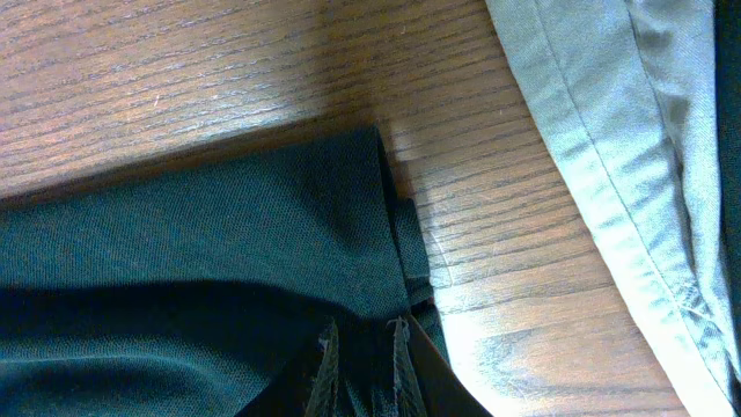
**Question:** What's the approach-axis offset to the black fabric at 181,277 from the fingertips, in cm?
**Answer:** 4.1 cm

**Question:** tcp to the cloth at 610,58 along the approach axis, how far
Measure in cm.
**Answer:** 4.6 cm

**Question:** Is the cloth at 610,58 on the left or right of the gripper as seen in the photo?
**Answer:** Right

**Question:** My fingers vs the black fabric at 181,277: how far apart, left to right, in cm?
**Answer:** 6.8 cm left

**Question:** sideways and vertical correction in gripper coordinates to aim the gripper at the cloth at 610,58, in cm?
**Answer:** 7.2 cm right and 6.5 cm up

